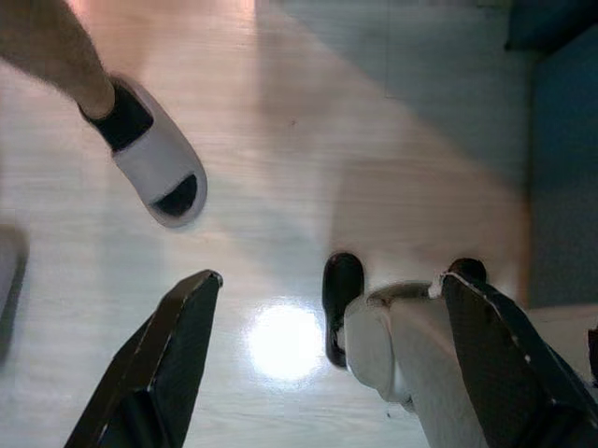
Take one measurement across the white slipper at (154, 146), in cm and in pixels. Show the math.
Actual span ≈ 10.6 cm
Edges: (121, 169), (178, 130)
Span in the image = sqrt((178 - 121)^2 + (169 - 130)^2) = 69 px
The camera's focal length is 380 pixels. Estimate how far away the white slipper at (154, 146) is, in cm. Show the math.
Distance from the camera = focal length * actual span / span in the image = 380 * 10.6 / 69 = 58.4 cm
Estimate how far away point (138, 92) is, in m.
0.59
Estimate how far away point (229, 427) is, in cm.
63.1
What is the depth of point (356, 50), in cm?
63.8
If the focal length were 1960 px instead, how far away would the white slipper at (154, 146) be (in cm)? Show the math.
Distance from the camera = focal length * actual span / span in the image = 1960 * 10.6 / 69 = 301.1 cm
